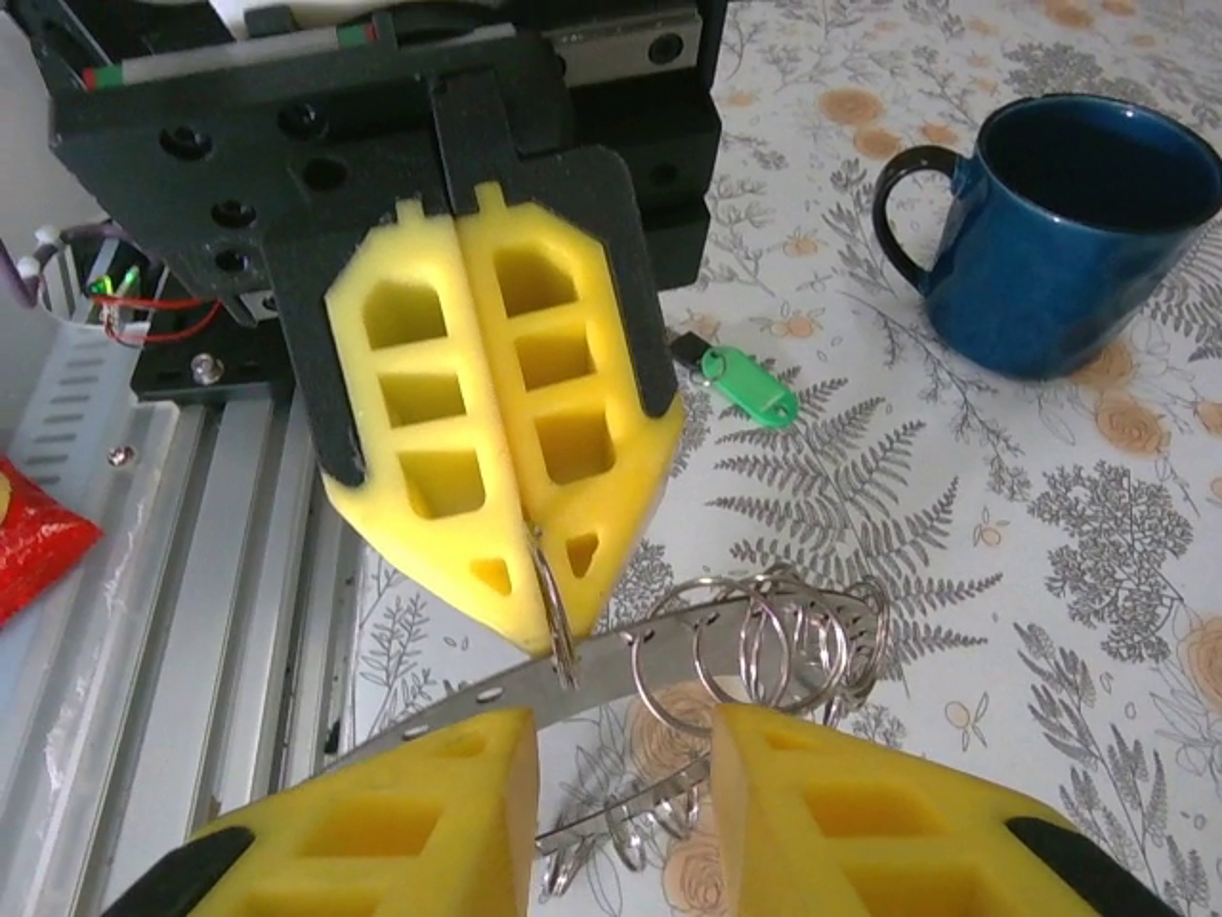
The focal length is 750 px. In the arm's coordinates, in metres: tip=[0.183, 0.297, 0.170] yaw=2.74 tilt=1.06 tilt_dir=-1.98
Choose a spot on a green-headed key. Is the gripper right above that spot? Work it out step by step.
Green-headed key: at (745, 381)
Spot straight below the gripper: (618, 886)
Error right in the image ≈ 0.057 m
Error up in the image ≈ 0.190 m
Image right, in the arm's axes = (cos(yaw), sin(yaw)) = (cos(2.74), sin(2.74)) = (-0.920, 0.391)
Image up, in the arm's axes = (-sin(yaw), cos(yaw)) = (-0.391, -0.920)
Move = error right × image right + error up × image up = 0.057 × (-0.920, 0.391) + 0.190 × (-0.391, -0.920) = (-0.127, -0.153) m
Goal = tip + move = (0.183, 0.297) + (-0.127, -0.153) = (0.056, 0.144) m
Length of the move = √((-0.127)² + (-0.153)²) = 0.199 m
Lined up (within 0.02 m)? 0.199 ≥ 0.02, so no
